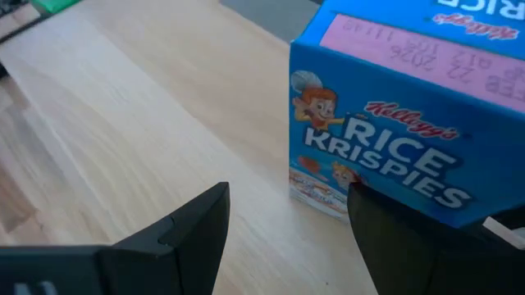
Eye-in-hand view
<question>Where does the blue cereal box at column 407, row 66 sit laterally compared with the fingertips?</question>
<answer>2.0cm right</answer>
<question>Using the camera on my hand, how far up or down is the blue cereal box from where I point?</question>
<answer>5.2cm up</answer>
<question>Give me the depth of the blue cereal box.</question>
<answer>5.7cm</answer>
